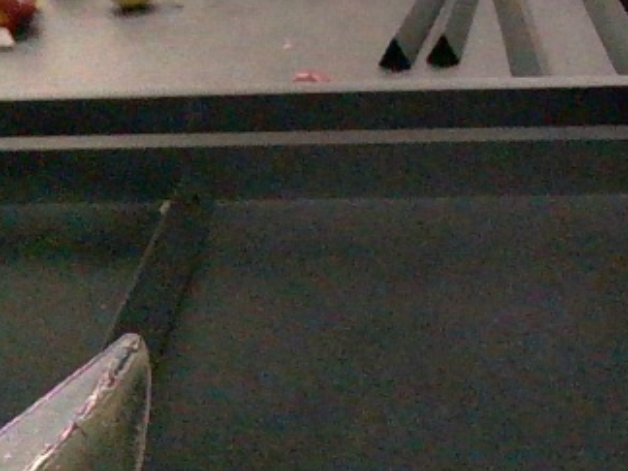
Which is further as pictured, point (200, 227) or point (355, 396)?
point (200, 227)

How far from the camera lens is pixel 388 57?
1.093 m

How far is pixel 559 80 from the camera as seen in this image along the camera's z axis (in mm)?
865

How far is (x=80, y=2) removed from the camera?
139.5cm

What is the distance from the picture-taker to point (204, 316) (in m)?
0.718

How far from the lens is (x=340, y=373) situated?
65.1 cm

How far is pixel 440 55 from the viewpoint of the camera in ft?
3.545

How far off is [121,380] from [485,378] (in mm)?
567

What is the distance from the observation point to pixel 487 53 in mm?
1116

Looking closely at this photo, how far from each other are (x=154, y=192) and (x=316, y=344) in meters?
0.291

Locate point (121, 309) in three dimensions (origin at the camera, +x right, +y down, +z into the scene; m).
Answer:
(-0.160, 0.061, 0.675)

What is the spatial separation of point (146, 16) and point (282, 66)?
13.04 inches

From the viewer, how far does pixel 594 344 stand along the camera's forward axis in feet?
2.113

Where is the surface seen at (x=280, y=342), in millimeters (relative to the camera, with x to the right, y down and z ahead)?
(-28, 92, 686)

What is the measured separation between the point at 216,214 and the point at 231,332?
0.614 feet

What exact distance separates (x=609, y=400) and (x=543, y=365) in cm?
6.0

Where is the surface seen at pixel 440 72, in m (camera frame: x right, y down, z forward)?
(0.179, -0.230, 1.067)

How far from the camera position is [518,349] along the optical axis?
2.126ft

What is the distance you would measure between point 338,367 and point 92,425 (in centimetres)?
57.9
